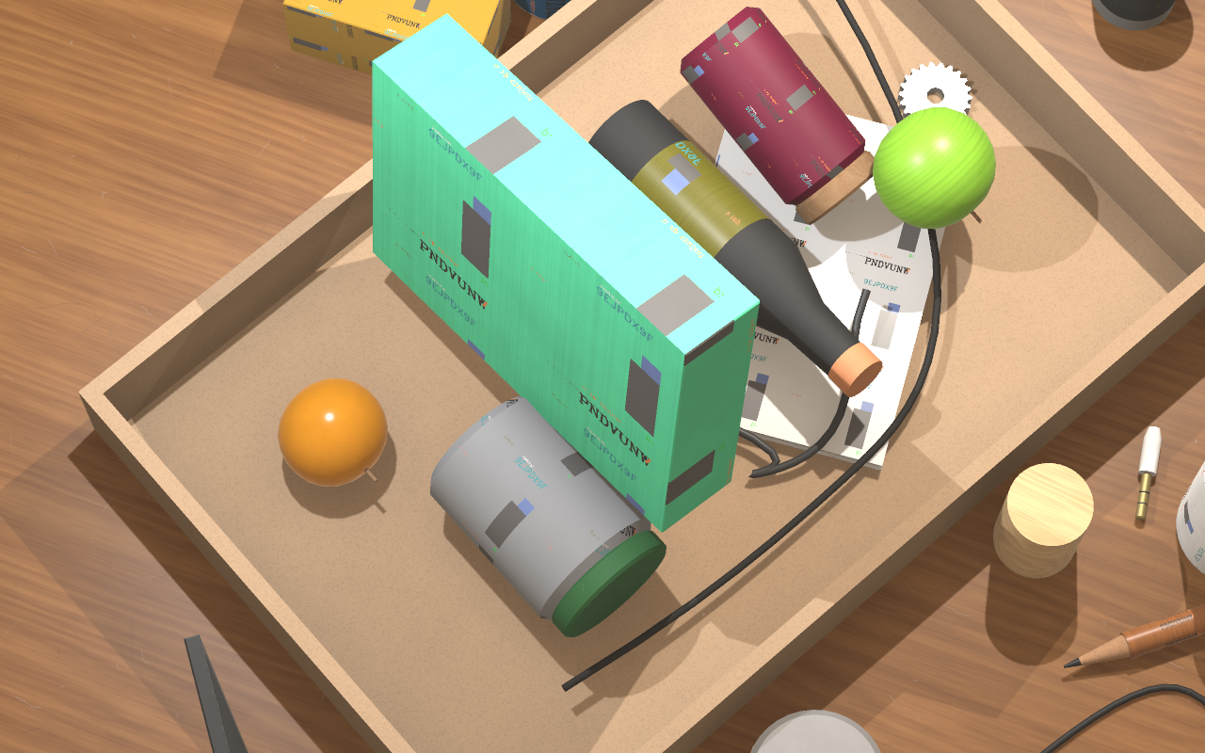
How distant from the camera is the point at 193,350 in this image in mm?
2156

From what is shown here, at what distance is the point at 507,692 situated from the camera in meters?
2.12

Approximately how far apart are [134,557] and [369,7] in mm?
376

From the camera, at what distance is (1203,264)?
6.998 feet

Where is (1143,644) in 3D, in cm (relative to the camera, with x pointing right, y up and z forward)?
(33.1, -16.4, 211.7)

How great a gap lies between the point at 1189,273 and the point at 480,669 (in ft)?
1.70

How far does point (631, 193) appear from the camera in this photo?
1.96 metres

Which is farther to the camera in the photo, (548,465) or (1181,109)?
(1181,109)

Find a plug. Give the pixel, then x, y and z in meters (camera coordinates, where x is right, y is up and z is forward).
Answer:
(1148, 468), at (0.340, -0.057, 2.158)

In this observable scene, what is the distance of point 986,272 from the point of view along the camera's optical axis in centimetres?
220.7

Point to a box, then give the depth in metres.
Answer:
[559,272], 1.964 metres

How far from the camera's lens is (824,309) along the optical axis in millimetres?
2131

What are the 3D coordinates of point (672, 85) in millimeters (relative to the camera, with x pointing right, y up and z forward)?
(46, 189, 2246)

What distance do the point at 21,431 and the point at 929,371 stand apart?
1.879 feet

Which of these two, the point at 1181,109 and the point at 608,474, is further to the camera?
the point at 1181,109

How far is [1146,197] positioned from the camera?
7.142 feet

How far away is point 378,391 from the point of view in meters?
2.18

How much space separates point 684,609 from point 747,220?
0.799 feet
